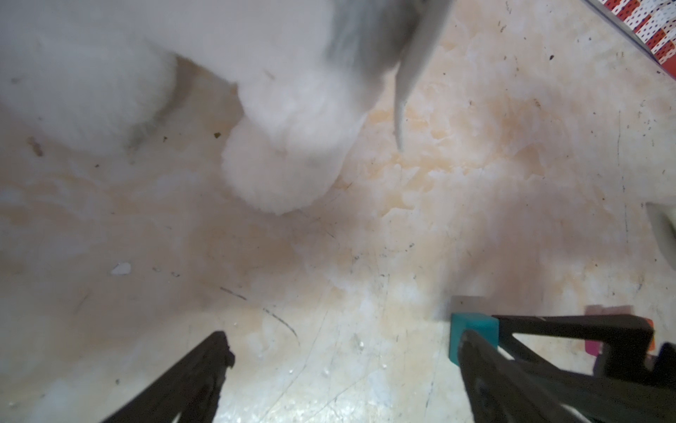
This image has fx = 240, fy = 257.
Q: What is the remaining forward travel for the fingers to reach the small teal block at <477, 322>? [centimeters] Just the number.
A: 4.8
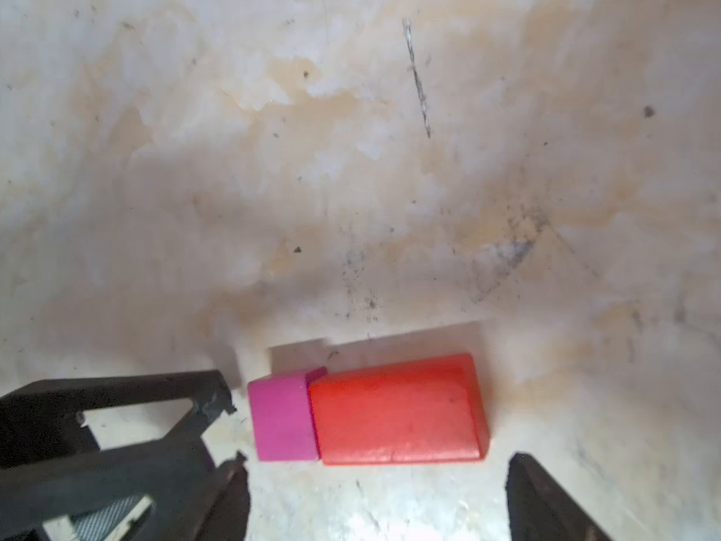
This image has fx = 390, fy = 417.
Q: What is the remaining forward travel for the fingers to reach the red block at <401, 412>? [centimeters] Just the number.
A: 3.3
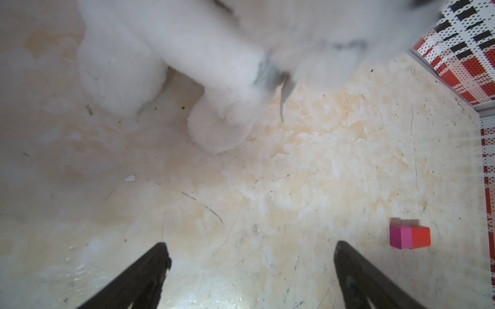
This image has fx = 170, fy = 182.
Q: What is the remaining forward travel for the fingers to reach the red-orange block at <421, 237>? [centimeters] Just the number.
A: 13.2
